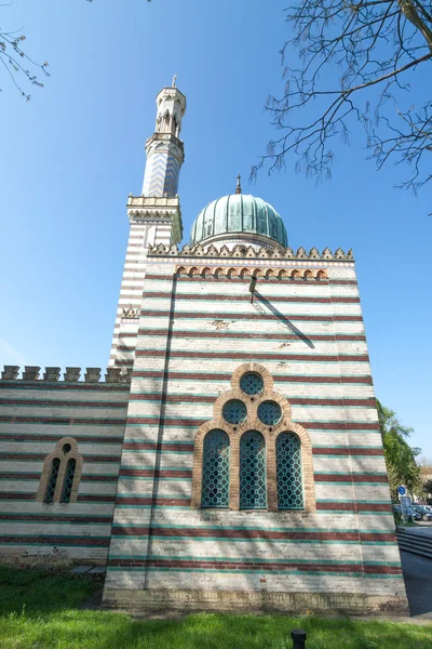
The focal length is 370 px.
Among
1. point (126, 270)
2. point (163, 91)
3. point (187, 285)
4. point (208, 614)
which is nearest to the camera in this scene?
point (208, 614)

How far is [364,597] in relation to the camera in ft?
27.2

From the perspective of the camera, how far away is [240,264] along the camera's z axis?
37.7ft

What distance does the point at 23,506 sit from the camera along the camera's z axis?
1188 centimetres

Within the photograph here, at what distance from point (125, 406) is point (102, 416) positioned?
878mm

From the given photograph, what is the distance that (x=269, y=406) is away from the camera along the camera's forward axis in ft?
32.9

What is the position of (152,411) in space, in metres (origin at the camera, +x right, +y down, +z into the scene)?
(-1.65, 2.27, 9.70)

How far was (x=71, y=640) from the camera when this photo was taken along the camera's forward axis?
587 centimetres

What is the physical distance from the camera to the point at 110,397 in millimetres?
13367

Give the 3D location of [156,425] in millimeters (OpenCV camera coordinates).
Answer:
(-1543, 2599, 9570)

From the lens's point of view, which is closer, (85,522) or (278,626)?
(278,626)

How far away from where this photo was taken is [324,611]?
8.16 m

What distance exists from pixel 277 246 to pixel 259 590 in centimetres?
1334

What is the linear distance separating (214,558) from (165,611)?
1.42 metres

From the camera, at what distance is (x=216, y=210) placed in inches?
711

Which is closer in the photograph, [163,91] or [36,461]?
[36,461]

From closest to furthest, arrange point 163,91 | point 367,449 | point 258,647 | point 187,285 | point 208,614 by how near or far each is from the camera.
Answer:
1. point 258,647
2. point 208,614
3. point 367,449
4. point 187,285
5. point 163,91

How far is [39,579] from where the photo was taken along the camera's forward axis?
10016 mm

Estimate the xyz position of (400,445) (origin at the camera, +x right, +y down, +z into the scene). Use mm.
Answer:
(17056, 11154, 34438)

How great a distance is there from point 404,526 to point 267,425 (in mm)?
30286

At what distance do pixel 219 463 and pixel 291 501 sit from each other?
196 cm

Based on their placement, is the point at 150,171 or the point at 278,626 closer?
the point at 278,626

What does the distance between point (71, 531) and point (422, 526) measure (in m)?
32.3
